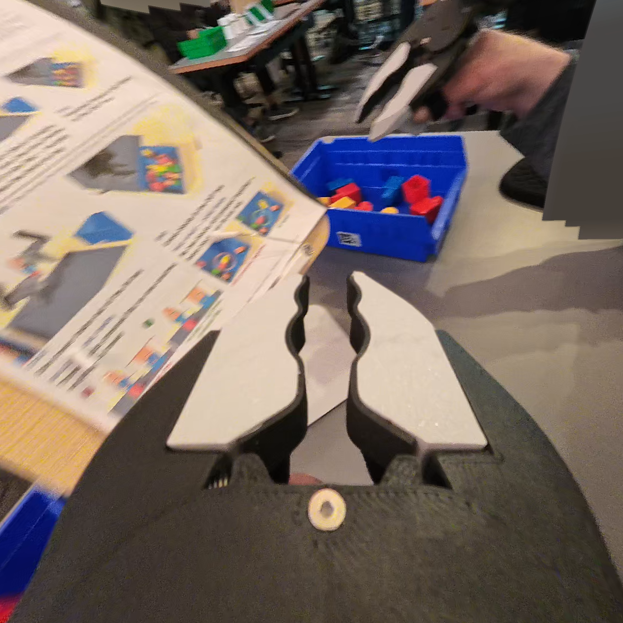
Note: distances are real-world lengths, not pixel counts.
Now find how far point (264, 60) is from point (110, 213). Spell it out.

Two hundred forty-three centimetres

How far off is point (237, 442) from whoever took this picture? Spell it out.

Six centimetres

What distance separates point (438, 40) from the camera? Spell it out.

Twenty-nine centimetres

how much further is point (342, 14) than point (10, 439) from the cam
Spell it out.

Two hundred ninety-nine centimetres

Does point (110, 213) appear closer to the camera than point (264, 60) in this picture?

Yep

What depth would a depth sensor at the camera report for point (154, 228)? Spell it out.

Twenty-seven centimetres

